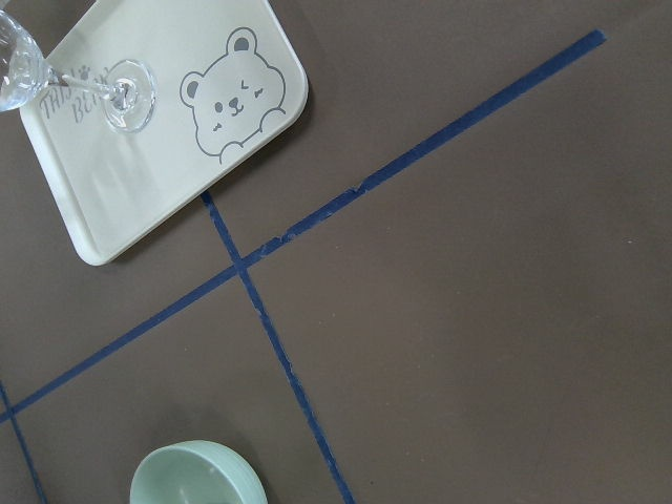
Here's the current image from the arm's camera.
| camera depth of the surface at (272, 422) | 43 cm |
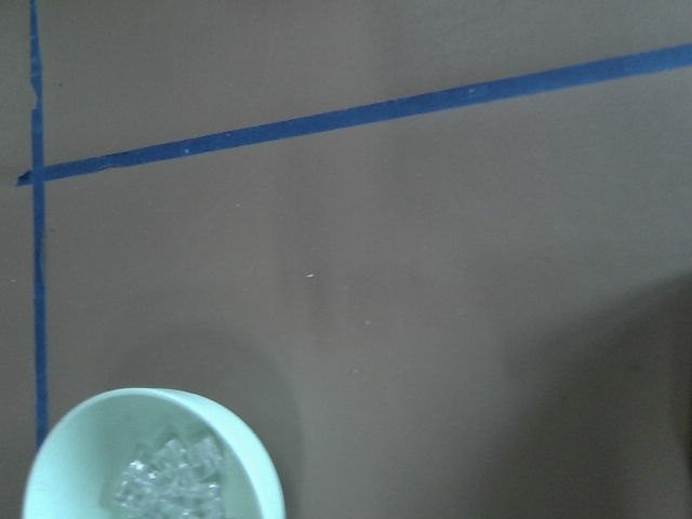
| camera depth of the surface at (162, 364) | 29 cm |
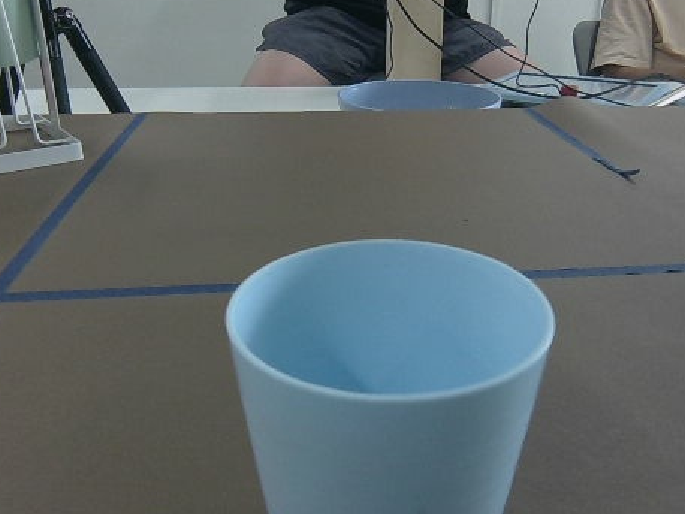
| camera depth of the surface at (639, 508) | 22 cm |
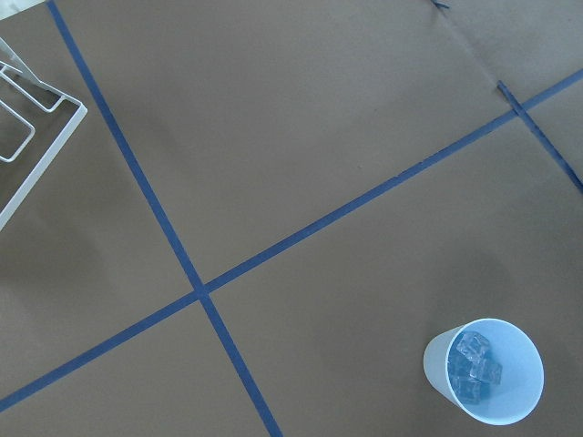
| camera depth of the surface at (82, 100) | 46 cm |
